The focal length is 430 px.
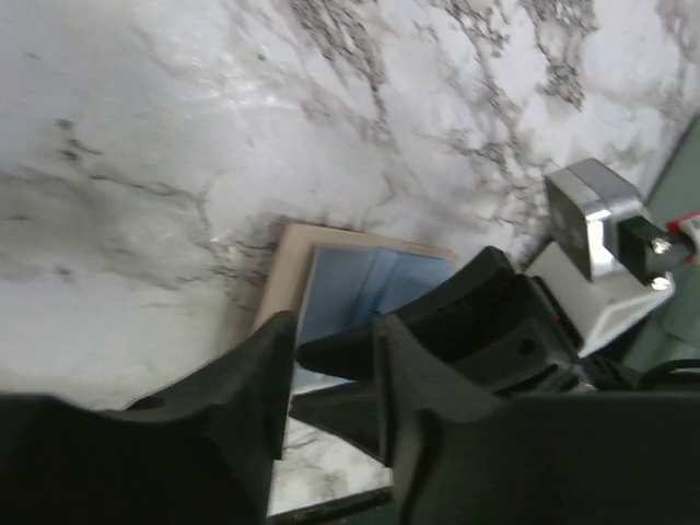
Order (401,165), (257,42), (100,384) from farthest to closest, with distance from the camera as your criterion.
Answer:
1. (401,165)
2. (100,384)
3. (257,42)

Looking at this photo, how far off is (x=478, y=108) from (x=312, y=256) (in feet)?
0.454

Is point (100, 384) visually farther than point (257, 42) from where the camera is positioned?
Yes

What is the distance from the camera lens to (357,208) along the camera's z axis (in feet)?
0.768

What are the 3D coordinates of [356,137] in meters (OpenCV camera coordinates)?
(0.001, -0.065, 0.212)

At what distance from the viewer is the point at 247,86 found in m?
0.170

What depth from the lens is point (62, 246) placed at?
0.155 metres

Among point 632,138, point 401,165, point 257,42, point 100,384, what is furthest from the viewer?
point 632,138

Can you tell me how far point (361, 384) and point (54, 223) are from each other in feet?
0.456

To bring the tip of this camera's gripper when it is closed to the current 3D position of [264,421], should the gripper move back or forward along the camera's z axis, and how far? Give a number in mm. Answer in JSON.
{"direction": "back", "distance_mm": 50}

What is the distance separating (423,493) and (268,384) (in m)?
0.050

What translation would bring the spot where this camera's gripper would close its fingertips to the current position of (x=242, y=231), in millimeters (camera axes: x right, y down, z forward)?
(-45, -36, 48)

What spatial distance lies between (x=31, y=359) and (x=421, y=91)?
215mm

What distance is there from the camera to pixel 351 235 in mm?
238

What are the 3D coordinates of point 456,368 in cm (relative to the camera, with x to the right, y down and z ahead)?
(4.6, 4.4, 19.0)

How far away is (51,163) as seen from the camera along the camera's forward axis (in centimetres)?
14.2

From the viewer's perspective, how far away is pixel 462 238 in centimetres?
30.9

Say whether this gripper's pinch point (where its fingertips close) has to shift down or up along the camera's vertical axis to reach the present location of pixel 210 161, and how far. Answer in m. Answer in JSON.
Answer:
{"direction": "up", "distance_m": 0.062}

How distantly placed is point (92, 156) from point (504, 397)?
0.183 meters

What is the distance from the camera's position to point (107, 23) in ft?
0.441

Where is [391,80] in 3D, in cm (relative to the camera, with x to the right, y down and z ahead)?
(1.8, -9.2, 21.0)

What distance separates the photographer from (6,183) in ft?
0.449

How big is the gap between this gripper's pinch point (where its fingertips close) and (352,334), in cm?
7.6

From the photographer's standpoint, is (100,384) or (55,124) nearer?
(55,124)

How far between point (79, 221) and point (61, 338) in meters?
0.050

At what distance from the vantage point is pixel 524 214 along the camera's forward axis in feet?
1.147

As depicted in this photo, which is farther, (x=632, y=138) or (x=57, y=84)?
(x=632, y=138)
